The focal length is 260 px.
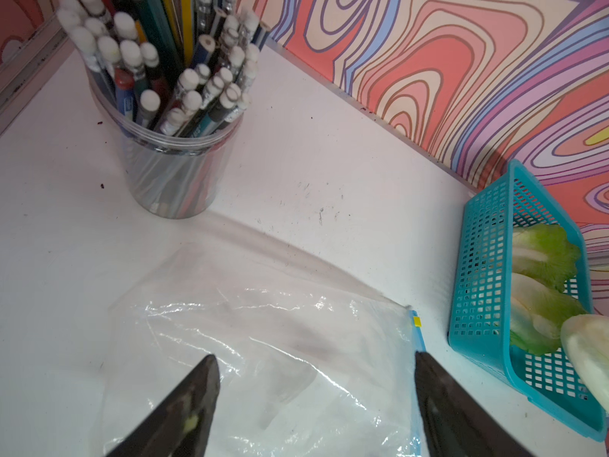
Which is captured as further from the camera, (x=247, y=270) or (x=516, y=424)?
(x=516, y=424)

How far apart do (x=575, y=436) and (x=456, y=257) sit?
16.98 inches

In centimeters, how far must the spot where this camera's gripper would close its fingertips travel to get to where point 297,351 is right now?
21.5

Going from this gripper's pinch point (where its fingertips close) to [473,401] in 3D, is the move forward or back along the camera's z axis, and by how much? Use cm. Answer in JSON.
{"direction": "back", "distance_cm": 2.6}

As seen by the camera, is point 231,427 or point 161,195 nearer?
point 161,195

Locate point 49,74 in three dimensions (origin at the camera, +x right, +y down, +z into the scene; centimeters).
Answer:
(-24.6, -14.0, 25.7)

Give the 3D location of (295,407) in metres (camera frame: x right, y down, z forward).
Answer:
(-0.009, 0.181, 0.279)

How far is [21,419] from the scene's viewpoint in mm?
197

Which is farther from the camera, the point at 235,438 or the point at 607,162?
the point at 607,162

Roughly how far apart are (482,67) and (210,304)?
48.5 centimetres

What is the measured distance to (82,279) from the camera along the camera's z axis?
22.9cm

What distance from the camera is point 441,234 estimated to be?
0.457m

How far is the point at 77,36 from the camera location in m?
0.101

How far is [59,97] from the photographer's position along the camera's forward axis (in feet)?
0.831

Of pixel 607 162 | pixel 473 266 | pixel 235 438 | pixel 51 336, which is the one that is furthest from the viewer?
pixel 607 162

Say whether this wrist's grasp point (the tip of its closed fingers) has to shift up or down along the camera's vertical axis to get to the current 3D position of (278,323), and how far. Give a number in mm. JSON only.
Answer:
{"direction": "down", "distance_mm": 51}

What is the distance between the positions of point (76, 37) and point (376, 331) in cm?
36.8

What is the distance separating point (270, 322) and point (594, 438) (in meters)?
0.496

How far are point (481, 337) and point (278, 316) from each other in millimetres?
281

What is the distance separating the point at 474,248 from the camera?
42.7 centimetres

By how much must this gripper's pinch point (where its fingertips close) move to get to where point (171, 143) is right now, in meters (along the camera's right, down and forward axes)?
(-0.079, -0.094, 0.051)

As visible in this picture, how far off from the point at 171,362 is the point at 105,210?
14.6cm

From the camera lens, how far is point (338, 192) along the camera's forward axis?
1.232ft

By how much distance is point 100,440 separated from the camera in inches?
8.33

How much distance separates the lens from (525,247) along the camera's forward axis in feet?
1.415

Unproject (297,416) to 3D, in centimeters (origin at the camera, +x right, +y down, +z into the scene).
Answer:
(-0.7, 18.9, 27.8)

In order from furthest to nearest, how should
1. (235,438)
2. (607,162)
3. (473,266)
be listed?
(607,162) → (473,266) → (235,438)
